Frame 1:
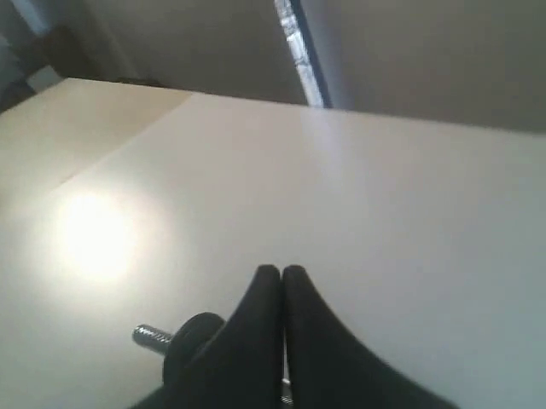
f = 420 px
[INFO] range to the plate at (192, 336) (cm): 44.7
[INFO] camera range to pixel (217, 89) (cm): 194.1
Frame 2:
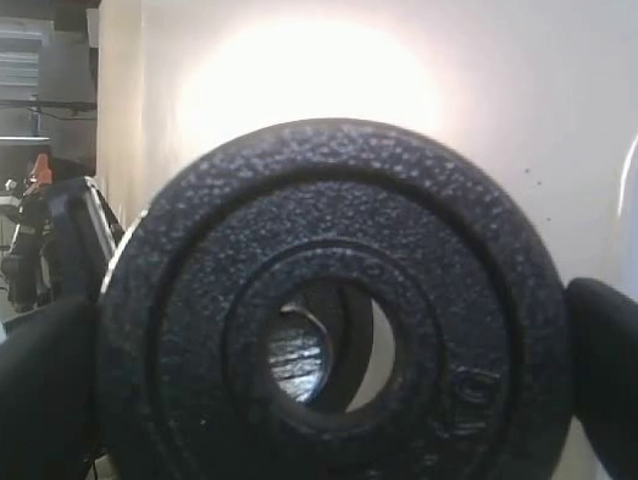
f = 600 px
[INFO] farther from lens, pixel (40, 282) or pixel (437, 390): pixel (40, 282)
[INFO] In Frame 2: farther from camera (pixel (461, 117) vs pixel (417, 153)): pixel (461, 117)
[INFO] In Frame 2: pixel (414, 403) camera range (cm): 10.0
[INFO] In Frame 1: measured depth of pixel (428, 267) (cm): 50.3
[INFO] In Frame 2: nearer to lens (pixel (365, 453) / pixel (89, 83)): pixel (365, 453)
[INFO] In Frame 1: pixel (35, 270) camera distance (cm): 80.9
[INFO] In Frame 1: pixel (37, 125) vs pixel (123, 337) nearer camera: pixel (123, 337)
